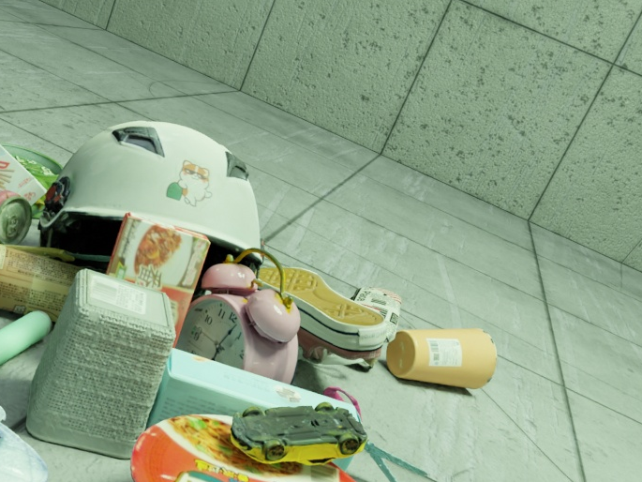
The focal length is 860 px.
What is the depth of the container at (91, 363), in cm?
67.6
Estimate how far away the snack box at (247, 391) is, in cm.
71.3
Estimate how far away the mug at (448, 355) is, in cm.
106.8
